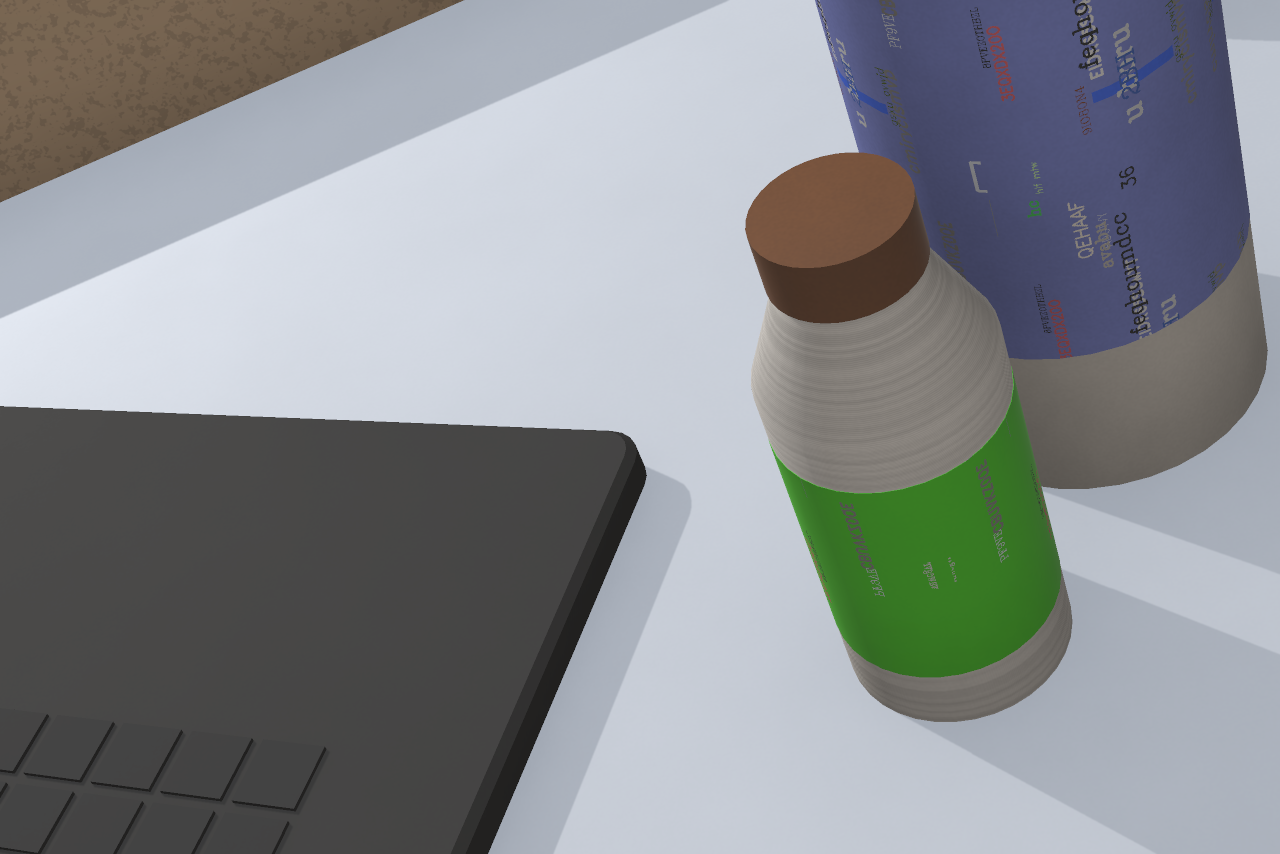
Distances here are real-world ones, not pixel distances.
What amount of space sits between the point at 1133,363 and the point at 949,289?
7.7cm

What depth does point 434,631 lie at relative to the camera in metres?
0.477

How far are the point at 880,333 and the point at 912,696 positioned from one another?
0.093m

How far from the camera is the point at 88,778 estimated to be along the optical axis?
47.7cm

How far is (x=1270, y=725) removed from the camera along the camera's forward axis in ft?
1.348

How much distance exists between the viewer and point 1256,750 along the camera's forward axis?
0.408 m

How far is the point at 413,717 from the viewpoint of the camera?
1.513ft

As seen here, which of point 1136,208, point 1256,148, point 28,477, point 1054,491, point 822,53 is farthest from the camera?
point 822,53

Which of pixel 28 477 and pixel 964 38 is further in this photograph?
pixel 28 477

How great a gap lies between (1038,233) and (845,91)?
4.7 centimetres

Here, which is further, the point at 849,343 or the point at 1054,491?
the point at 1054,491

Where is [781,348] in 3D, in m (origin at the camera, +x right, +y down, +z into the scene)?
(0.025, -0.014, 0.381)

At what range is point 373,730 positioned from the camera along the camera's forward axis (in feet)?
1.516

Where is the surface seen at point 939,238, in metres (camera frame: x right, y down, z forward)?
(0.060, -0.038, 0.428)

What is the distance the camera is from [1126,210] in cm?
41.3

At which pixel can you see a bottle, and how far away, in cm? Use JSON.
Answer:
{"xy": [903, 445], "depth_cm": 37.8}

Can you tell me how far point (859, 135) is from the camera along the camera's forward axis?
43.0 centimetres

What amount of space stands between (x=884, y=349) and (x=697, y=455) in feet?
0.463
